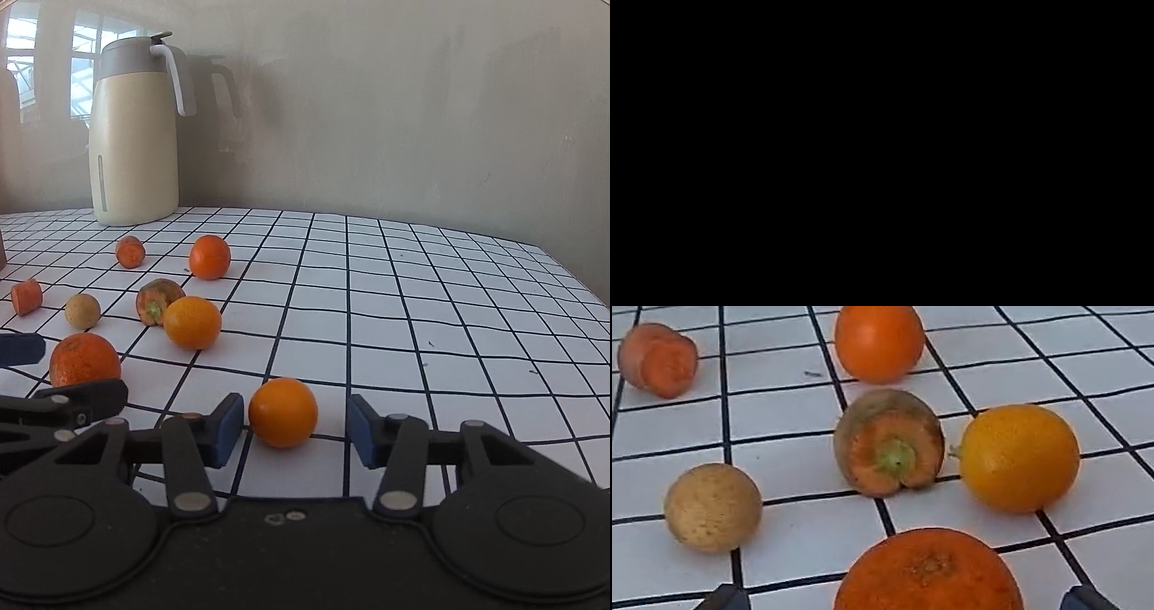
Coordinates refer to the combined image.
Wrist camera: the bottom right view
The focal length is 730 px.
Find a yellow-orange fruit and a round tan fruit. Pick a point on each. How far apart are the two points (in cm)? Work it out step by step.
Yellow-orange fruit: at (1019, 456), depth ≈ 21.4 cm
Round tan fruit: at (713, 507), depth ≈ 20.2 cm
Offset across the image ≈ 9.0 cm
Depth offset = 21.4 - 20.2 = 1.2 cm
Distance = √(offset across the image² + depth offset²) = √(9.0² + 1.2²) = 9.1 cm
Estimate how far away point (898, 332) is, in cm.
29.3
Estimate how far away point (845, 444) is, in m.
0.232
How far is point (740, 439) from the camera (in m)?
0.271
